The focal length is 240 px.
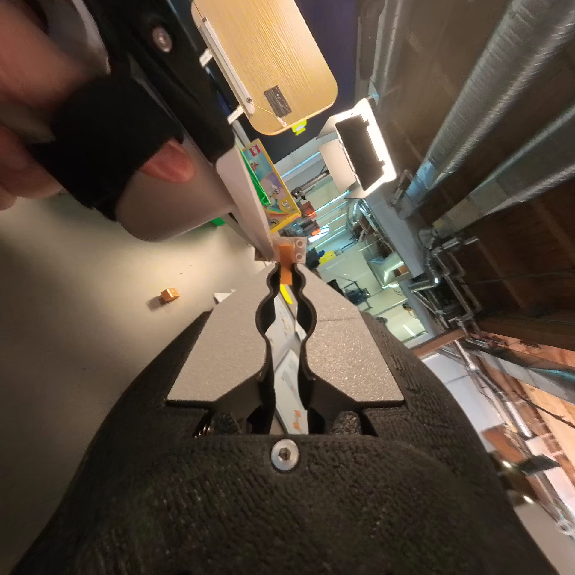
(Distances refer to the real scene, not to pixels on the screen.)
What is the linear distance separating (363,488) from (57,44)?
0.491 feet

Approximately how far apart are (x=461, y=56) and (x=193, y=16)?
10.781ft

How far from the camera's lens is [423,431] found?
5.8 cm

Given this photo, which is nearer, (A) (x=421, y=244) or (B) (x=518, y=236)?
(B) (x=518, y=236)

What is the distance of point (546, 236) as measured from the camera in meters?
2.920

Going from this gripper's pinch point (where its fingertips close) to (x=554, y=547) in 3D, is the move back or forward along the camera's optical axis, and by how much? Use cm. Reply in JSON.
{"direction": "forward", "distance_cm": 419.2}

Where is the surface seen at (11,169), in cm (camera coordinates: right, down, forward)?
(-9.6, -4.1, 8.4)

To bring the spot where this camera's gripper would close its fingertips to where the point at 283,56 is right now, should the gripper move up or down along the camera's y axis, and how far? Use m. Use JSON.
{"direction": "up", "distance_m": 0.533}

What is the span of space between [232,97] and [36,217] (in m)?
1.864

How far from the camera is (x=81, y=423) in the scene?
0.107 m

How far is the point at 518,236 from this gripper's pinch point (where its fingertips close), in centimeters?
451.4

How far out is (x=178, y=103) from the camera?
0.088 m

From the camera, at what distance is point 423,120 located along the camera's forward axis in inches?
132.55

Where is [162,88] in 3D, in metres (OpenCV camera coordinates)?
(-0.044, -0.070, 0.085)

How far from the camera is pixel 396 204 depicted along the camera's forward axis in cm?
490.7

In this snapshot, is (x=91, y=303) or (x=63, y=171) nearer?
(x=63, y=171)

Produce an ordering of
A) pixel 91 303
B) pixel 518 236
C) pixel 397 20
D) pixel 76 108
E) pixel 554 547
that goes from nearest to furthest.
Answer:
pixel 76 108, pixel 91 303, pixel 397 20, pixel 518 236, pixel 554 547

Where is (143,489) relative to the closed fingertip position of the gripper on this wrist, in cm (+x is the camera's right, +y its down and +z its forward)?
(-2.7, 5.2, -10.8)

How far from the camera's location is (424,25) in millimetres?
2588

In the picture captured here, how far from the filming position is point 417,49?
2827mm

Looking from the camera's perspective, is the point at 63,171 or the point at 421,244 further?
the point at 421,244

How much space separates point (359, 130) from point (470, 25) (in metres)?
3.052

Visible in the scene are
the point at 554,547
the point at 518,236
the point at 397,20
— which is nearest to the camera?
the point at 397,20

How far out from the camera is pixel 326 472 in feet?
0.156

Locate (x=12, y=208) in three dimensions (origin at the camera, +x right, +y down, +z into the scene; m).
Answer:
(-0.146, -0.042, 0.128)

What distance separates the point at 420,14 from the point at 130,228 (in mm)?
4067

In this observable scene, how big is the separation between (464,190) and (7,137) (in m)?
4.559
